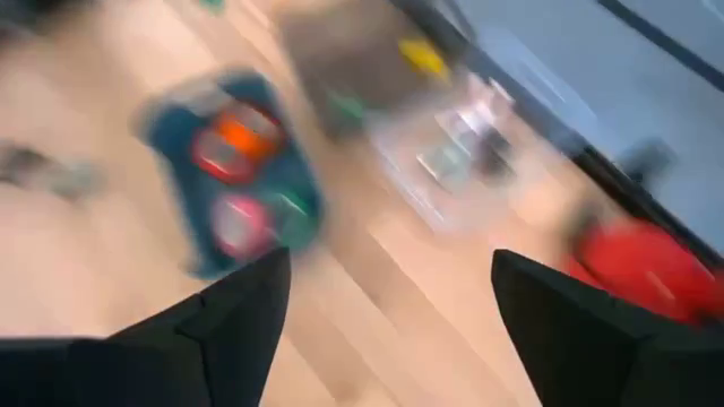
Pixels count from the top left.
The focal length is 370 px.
Q1. What is the distance between the camera and the surface at (231, 349) in millimeters? No need to be exact. Write numbers in words.
A1. Sixty-eight millimetres.

Q2. What is the distance between the camera and the surface at (110, 132) in millimeters? No need to be exact. Write numbers in words.
A2. Four hundred sixty-five millimetres.

Q3. What is the distance between the camera and the surface at (112, 199) in millimeters? No need to be exact. Write numbers in words.
A3. Four hundred thirty-nine millimetres.

Q4. What is the distance between the camera and the surface at (462, 196) in millimeters? No need to be exact. Write numbers in words.
A4. Four hundred twenty-eight millimetres.

Q5. What is the distance between the camera and the surface at (210, 325) in millimeters? No need to be exact. Write numbers in words.
A5. Sixty-two millimetres.

